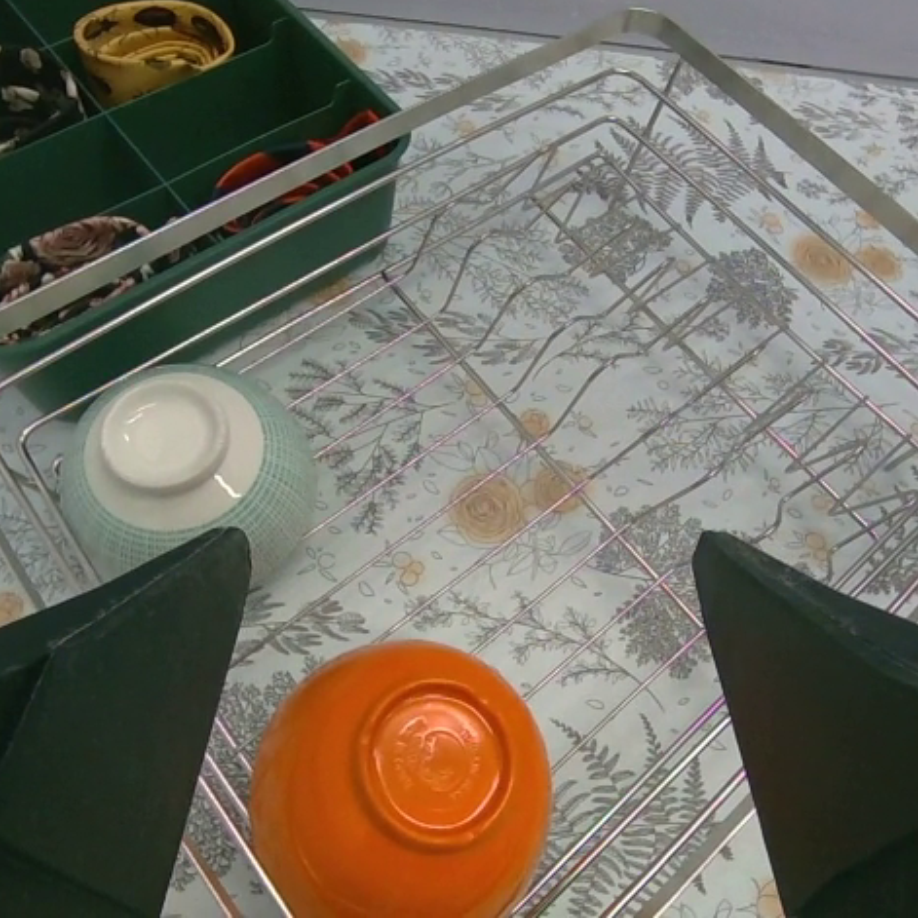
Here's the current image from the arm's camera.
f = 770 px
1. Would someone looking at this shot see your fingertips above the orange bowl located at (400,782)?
yes
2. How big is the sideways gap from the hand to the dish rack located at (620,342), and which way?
right: 8.4 centimeters
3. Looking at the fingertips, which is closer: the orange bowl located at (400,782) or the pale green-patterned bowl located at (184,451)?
the orange bowl
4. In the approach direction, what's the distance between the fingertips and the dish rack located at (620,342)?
approx. 25.9 centimeters
